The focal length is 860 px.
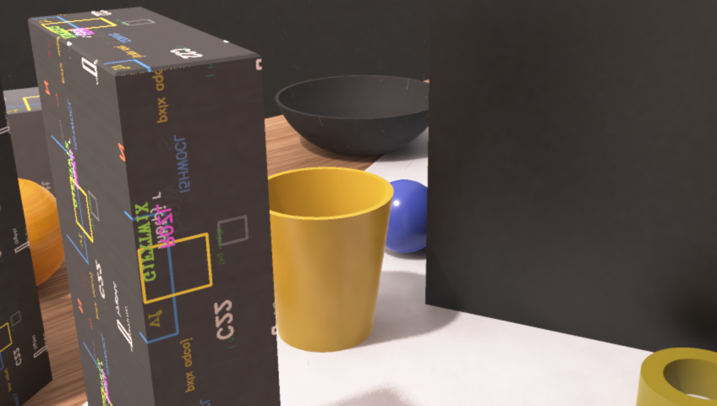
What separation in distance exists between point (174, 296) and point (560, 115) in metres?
0.242

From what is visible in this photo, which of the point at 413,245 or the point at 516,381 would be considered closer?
the point at 516,381

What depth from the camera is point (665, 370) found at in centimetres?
38.6

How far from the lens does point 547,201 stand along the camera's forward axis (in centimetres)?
42.7

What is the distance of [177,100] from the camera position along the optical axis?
0.691ft

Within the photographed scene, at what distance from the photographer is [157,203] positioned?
217 mm

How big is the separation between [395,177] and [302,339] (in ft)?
0.858

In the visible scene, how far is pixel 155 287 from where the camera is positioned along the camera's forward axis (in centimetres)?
22.4

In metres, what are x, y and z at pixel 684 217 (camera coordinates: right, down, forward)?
(0.152, 0.007, 0.400)

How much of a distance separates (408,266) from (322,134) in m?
0.198

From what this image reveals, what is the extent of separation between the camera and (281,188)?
1.487 feet

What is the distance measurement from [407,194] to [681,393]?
0.208 meters

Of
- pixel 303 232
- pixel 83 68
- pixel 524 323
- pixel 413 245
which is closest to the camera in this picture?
pixel 83 68

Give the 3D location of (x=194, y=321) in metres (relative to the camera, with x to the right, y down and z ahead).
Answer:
(-0.045, 0.032, 0.233)

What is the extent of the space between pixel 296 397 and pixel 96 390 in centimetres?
11.5

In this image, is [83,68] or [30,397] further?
[30,397]

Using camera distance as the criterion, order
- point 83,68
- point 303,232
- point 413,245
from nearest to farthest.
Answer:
point 83,68 < point 303,232 < point 413,245

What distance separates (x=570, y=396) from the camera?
0.396 metres

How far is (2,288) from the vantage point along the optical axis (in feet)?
1.230

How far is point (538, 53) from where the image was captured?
0.403 m

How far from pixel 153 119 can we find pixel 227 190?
2.9 cm

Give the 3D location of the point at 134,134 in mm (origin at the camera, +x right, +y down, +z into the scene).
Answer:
(-54, -17, 208)
